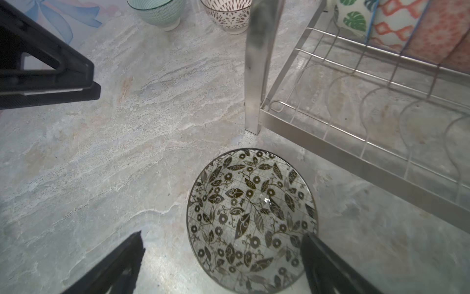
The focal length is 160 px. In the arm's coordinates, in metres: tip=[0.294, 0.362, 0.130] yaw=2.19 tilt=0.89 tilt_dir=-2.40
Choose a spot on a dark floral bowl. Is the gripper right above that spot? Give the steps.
Dark floral bowl: pixel (251, 218)
Spot straight below the gripper: (234, 232)
Offset right in the picture ≈ 0.021 m
Offset up in the picture ≈ 0.013 m
Picture right, in the arm's axes = (cos(yaw), sin(yaw)) = (cos(2.19), sin(2.19)) = (-0.580, 0.814)
Picture up, in the arm's axes = (-sin(yaw), cos(yaw)) = (-0.814, -0.580)
Move = offset right · picture right + offset up · picture up = 0.021 · (-0.580, 0.814) + 0.013 · (-0.814, -0.580) = (-0.023, 0.010) m
Goal = tip + move = (0.294, 0.362) + (-0.023, 0.010) = (0.271, 0.372) m
Length of the move = √((-0.023)² + 0.010²) = 0.025 m
Lined up (within 0.02 m)? 0.025 ≥ 0.02, so no
